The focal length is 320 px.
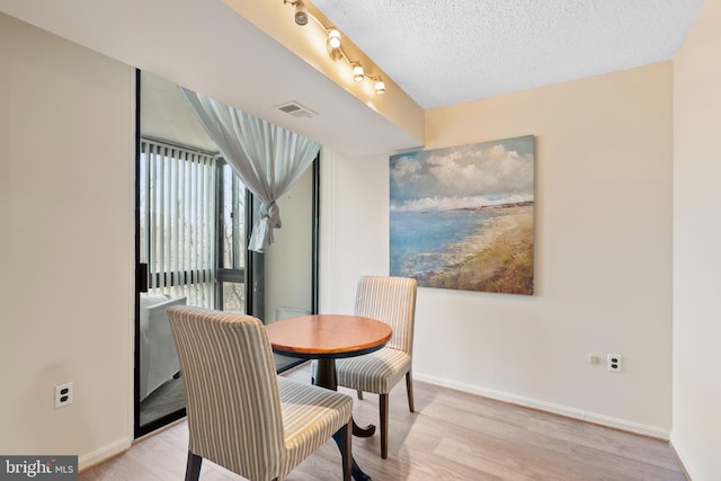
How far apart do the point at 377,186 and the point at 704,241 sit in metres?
2.25

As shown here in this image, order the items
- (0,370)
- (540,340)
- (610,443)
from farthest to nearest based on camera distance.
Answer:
(540,340) → (610,443) → (0,370)

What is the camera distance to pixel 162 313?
2.26 meters

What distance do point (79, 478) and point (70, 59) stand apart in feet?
7.13

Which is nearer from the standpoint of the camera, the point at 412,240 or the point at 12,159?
the point at 12,159

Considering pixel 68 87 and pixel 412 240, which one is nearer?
pixel 68 87

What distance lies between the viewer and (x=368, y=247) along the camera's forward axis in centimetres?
322

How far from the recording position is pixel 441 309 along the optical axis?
9.42ft

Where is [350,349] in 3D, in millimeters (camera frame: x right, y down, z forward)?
(-44, 506, 1505)

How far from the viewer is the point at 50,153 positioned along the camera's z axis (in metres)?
1.61

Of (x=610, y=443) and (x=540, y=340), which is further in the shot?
(x=540, y=340)

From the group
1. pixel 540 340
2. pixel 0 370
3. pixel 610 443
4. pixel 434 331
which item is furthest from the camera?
pixel 434 331

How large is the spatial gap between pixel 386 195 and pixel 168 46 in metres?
2.05

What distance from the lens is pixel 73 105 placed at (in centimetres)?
170

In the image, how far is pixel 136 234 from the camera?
1.98m

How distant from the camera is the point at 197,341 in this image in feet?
4.02

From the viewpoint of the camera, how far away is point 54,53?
1.63 meters

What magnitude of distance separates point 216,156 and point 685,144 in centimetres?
309

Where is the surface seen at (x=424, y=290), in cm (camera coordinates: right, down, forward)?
(58, 45, 294)

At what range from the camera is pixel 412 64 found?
220cm

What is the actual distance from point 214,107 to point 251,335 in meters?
1.99

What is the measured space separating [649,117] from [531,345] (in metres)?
1.76

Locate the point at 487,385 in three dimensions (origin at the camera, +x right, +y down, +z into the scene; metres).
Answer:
(1.04, 1.19, 2.67)
